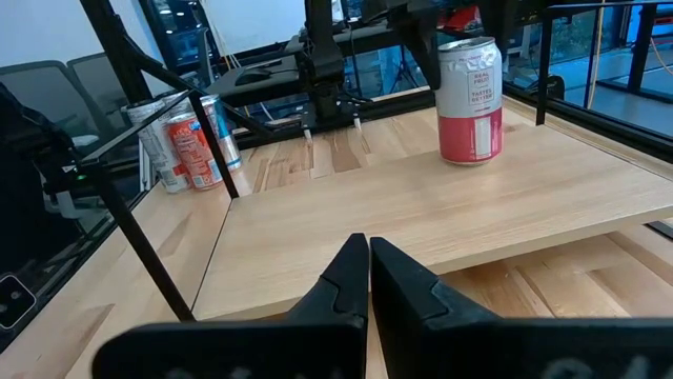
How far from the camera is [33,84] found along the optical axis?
169.6cm

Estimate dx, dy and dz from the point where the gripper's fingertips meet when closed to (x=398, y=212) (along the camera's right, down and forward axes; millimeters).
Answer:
(41, 3, 215)

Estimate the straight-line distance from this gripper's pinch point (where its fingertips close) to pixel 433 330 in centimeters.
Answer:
5.5

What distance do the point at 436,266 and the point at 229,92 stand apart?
3.315 ft

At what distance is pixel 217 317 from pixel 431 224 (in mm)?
189

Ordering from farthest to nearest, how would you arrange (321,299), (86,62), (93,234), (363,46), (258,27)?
(258,27) → (86,62) → (363,46) → (93,234) → (321,299)

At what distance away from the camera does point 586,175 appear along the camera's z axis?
31.2cm

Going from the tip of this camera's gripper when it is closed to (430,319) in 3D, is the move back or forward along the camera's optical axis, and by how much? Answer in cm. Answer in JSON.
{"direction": "back", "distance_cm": 5.1}

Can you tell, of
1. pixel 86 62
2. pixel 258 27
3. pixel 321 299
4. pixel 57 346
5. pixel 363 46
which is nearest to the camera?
pixel 321 299

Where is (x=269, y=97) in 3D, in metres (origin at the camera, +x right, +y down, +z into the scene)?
(-0.241, -0.300, 1.107)

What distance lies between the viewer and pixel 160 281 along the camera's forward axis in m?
0.24

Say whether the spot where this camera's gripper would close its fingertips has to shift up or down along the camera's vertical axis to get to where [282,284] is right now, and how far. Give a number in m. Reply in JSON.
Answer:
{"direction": "down", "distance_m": 0.056}

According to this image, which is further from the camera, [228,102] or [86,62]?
[86,62]

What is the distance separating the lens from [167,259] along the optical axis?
41.8 cm

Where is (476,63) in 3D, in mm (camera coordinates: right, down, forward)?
(124, -118, 317)

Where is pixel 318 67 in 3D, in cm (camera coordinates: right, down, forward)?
(-4.9, -23.3, 65.2)

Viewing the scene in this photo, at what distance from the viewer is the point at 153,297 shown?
14.15 inches

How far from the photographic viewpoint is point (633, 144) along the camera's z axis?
0.42 m

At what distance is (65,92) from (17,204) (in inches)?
74.50

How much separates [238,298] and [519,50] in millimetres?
3831

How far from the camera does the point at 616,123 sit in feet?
1.49

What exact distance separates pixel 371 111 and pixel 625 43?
4244 millimetres

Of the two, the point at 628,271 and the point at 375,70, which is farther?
the point at 375,70

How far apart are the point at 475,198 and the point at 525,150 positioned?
114mm

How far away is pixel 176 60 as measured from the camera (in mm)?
3330

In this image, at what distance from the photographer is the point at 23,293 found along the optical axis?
0.36 metres
